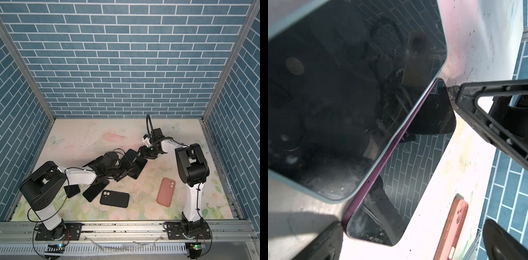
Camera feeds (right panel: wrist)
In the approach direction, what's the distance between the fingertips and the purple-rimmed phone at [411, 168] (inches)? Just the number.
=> 2.0
